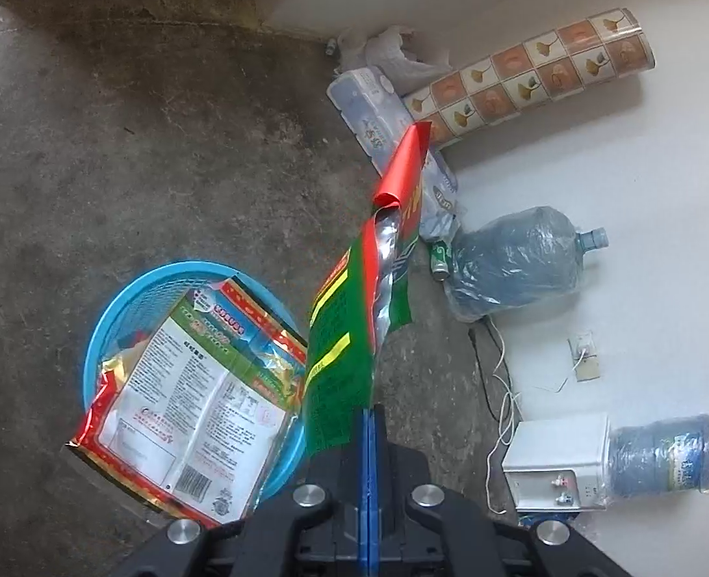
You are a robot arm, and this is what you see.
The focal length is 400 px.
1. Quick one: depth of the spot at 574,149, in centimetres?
I'd estimate 103cm.
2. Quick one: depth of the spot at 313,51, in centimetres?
I'd estimate 96cm.
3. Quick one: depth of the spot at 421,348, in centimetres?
I'd estimate 100cm.
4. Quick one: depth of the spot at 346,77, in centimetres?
I'd estimate 91cm.
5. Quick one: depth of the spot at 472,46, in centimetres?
I'd estimate 110cm.
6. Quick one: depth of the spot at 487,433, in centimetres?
I'd estimate 117cm.
